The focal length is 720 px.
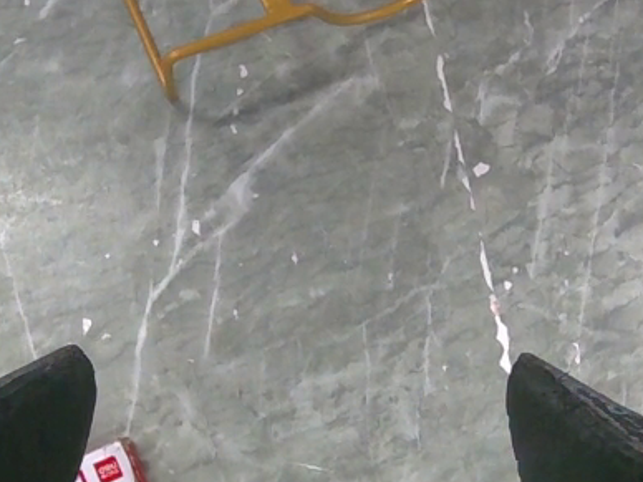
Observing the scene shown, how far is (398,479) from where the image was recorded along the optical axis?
0.324 metres

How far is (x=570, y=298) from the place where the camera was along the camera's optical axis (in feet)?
1.156

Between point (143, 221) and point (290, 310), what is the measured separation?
0.081m

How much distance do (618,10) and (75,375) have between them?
0.362 meters

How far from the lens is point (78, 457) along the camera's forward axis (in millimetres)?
139

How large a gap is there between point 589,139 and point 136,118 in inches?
9.02

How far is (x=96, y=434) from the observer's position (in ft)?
1.029

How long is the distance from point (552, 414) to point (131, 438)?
24.1cm

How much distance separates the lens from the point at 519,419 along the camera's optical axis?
137 mm

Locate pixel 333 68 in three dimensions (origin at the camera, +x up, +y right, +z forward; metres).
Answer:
(0.086, 0.006, 0.365)

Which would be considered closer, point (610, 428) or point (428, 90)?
point (610, 428)

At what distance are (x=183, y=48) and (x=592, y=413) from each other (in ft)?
0.976

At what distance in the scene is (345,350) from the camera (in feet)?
1.097

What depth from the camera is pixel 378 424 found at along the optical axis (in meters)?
0.329

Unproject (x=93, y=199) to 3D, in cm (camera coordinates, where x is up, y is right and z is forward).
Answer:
(1.9, -10.7, 33.7)

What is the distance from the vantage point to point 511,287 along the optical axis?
0.350 metres

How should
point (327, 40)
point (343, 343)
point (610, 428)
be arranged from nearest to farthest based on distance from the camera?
point (610, 428), point (343, 343), point (327, 40)

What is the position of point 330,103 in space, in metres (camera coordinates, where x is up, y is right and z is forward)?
(0.068, 0.005, 0.360)

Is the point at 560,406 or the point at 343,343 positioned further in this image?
the point at 343,343

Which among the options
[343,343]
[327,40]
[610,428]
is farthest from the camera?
[327,40]

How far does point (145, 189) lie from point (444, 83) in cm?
16.0

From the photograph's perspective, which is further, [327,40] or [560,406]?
[327,40]

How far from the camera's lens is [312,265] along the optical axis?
0.342 metres
